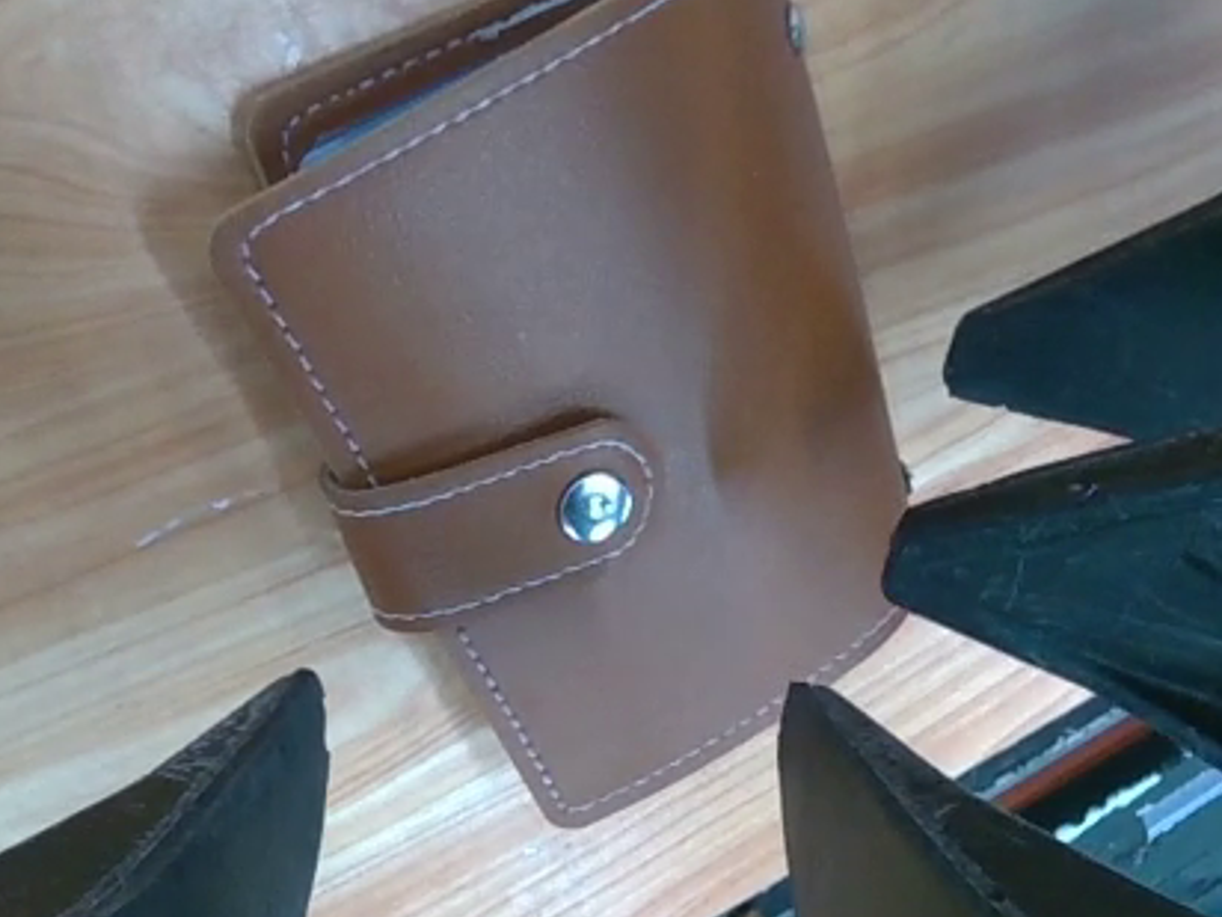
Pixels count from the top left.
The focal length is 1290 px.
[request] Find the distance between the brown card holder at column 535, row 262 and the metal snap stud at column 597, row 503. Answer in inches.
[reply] 1.2 in
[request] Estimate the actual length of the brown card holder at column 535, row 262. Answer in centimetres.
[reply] 11.1 cm
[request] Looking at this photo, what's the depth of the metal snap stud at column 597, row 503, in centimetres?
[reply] 16.3 cm
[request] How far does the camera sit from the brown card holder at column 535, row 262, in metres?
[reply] 0.152 m
